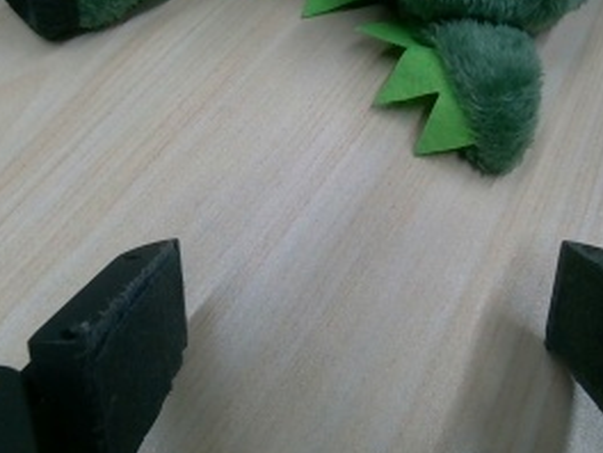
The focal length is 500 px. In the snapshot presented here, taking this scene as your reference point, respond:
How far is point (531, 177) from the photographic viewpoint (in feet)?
0.403

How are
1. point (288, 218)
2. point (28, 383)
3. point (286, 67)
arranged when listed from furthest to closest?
point (286, 67) → point (288, 218) → point (28, 383)

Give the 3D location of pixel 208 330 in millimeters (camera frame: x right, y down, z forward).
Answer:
(-20, 22, 106)

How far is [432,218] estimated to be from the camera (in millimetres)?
118

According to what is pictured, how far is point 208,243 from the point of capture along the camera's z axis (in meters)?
0.117

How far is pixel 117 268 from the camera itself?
3.16 inches

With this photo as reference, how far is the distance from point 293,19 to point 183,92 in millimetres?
43

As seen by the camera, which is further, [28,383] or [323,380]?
[323,380]

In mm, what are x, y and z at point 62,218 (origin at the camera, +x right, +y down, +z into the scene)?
(-57, -2, 122)

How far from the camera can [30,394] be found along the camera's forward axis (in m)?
0.062

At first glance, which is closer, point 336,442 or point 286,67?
point 336,442

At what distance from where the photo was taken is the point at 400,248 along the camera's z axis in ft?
0.375

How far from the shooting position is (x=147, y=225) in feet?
0.393

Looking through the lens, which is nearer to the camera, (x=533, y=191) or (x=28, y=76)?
(x=533, y=191)

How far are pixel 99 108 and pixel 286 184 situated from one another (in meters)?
0.058

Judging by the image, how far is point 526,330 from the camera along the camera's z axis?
0.103 metres

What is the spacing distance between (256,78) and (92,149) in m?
0.048

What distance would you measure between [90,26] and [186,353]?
4.15 inches

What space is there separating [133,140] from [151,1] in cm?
5.7

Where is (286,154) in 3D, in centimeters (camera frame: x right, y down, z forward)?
(-0.4, -1.8, 12.9)

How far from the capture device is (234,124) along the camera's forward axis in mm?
134

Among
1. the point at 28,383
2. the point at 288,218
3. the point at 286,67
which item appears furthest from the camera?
the point at 286,67

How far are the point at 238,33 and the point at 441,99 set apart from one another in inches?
2.63
